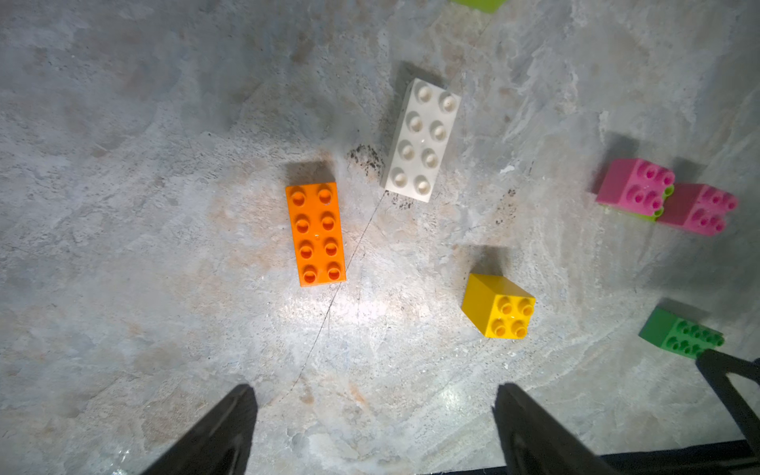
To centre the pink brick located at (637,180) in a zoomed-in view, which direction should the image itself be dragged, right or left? left
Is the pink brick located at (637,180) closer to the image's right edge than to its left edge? yes
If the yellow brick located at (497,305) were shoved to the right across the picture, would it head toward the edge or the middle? the edge
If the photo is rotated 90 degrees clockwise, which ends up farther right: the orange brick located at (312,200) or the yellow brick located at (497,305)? the orange brick
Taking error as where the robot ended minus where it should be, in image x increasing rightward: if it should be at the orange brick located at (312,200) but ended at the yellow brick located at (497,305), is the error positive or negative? positive
